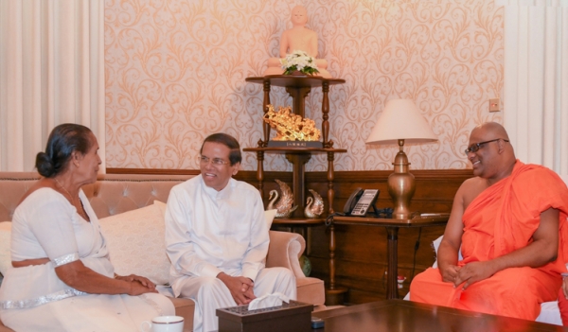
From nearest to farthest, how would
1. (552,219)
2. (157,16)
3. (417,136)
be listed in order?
(552,219)
(417,136)
(157,16)

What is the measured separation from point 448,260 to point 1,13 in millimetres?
3081

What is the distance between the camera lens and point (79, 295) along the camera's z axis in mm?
2365

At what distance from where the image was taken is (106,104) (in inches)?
175

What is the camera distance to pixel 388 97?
4.82 metres

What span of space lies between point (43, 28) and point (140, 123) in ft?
3.22

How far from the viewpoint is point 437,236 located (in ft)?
14.4

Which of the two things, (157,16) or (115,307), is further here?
(157,16)

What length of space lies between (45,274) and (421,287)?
1836 millimetres

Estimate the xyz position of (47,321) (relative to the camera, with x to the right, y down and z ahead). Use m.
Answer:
(-0.87, 0.57, 2.26)

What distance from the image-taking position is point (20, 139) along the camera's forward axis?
3818mm

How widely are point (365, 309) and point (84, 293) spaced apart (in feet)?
3.59

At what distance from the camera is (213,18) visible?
4988 mm

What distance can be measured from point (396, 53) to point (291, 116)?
0.97 meters

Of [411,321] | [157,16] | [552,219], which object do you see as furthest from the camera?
[157,16]

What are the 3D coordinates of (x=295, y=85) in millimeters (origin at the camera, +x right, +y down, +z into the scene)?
(100, -683, 5172)

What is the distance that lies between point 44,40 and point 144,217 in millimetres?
1464

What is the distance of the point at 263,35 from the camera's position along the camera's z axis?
207 inches

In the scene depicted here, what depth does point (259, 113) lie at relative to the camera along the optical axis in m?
5.29

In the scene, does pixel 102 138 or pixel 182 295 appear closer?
pixel 182 295

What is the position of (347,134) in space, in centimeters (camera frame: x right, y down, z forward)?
(54, -26, 514)

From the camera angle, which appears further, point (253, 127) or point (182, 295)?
point (253, 127)

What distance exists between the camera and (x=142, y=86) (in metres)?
4.61
